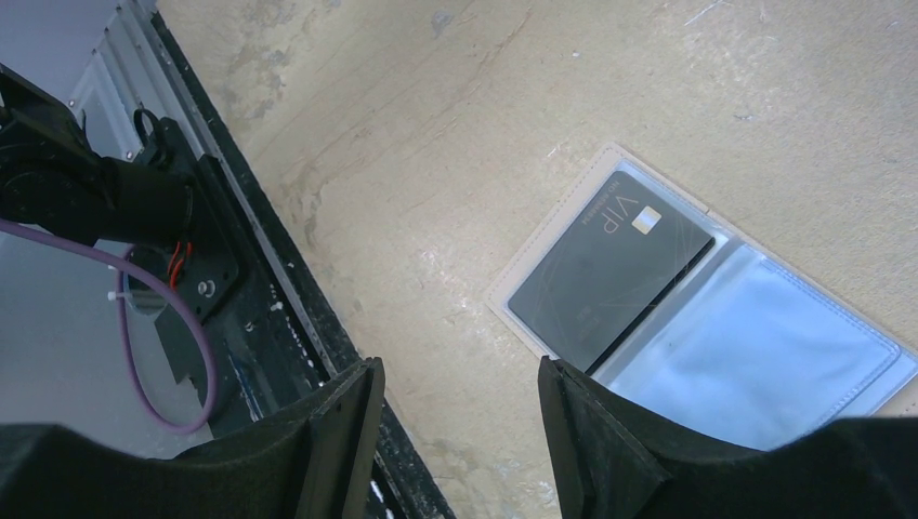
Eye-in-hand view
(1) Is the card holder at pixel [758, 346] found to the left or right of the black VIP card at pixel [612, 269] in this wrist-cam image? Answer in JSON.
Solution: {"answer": "right"}
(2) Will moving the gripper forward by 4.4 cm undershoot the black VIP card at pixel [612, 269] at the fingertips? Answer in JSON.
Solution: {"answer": true}
